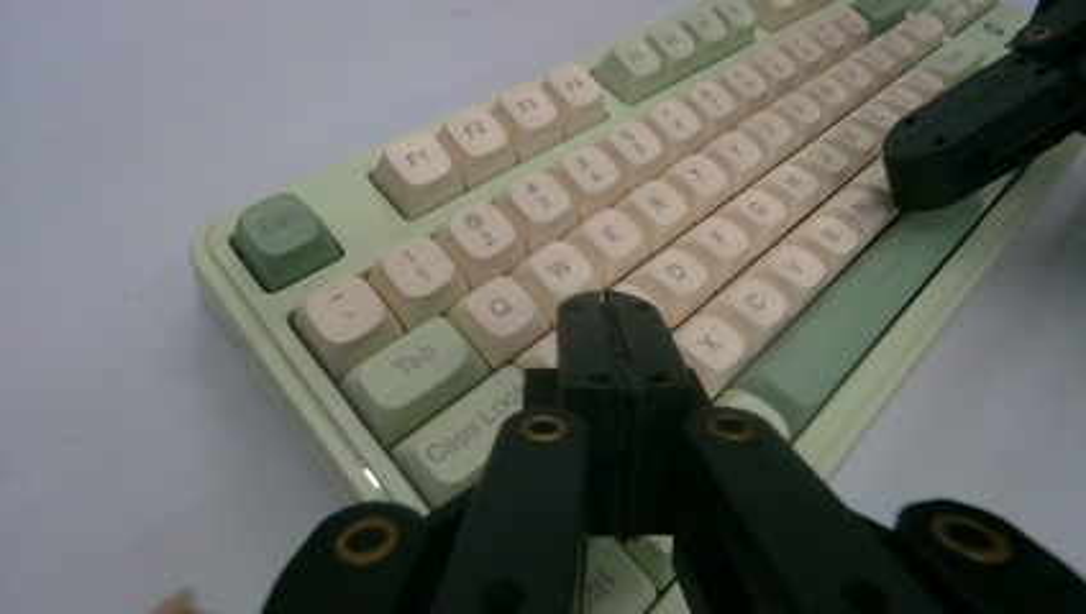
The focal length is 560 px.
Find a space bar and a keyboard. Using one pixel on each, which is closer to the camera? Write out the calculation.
Space bar: pixel (797, 372), depth ≈ 13.2 cm
Keyboard: pixel (662, 172), depth ≈ 16.6 cm
Depths: 13.2 < 16.6
Closer: space bar
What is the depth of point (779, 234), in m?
0.160
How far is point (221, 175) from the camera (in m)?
0.183
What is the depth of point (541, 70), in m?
0.237
